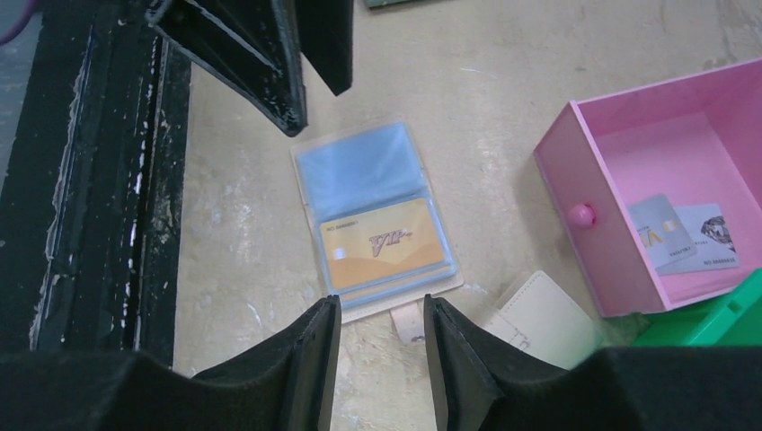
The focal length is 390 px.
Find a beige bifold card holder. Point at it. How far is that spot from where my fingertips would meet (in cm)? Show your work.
Where the fingertips would meet: pixel (381, 316), depth ~ 14.6 cm
Beige bifold card holder: pixel (387, 262), depth ~ 29.3 cm
Ahead = object depth - fingertip depth = 29.3 - 14.6 = 14.7 cm
Right of the fingertips ~ 0.2 cm
Down from the fingertips ~ -0.4 cm
Straight-line distance = sqrt(ahead**2 + right**2 + down**2) = sqrt(14.7**2 + 0.2**2 + (-0.4)**2) = 14.7 cm
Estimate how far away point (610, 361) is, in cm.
3.8
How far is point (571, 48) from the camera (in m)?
0.378
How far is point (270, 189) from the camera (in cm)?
33.2
